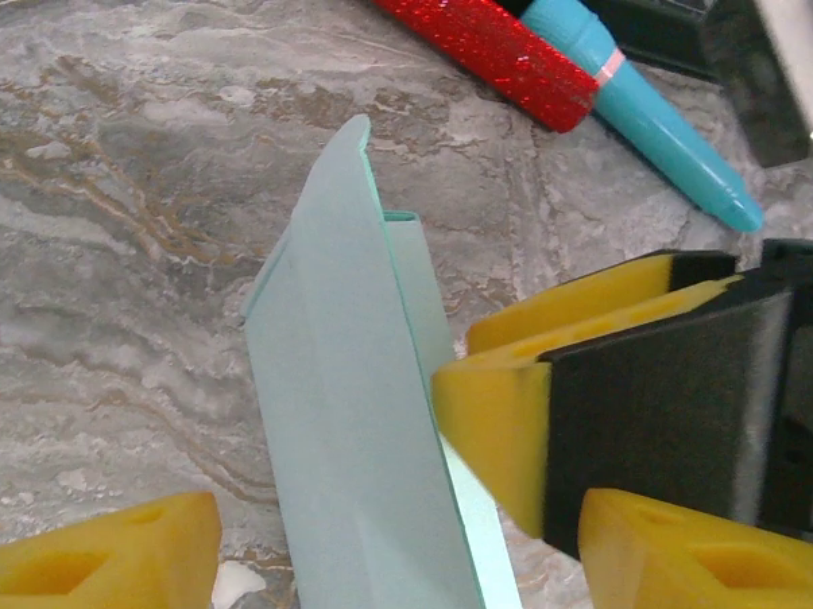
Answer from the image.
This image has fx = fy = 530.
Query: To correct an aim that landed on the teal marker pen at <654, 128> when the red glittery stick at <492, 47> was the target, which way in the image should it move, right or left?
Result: left
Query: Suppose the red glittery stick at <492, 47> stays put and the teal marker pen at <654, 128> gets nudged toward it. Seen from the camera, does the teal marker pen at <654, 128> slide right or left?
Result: left
